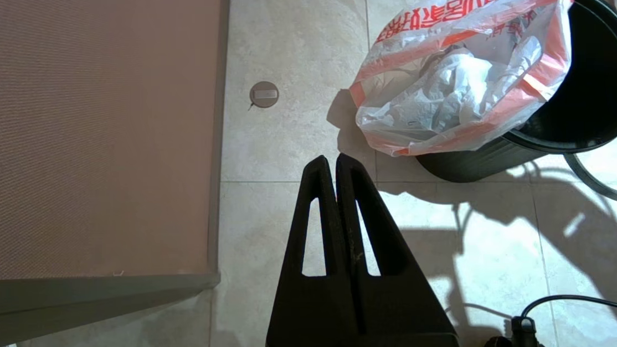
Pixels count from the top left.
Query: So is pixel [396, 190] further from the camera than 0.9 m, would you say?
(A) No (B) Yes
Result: A
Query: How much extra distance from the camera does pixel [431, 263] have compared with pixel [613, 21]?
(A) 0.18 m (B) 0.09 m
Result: A
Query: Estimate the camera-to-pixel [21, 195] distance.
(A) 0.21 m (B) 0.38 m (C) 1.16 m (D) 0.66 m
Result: A
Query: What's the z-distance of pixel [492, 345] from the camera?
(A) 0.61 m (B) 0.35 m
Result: A
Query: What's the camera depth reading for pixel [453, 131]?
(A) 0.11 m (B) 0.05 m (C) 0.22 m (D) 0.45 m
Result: D
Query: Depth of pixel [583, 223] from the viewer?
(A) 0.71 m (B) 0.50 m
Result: A
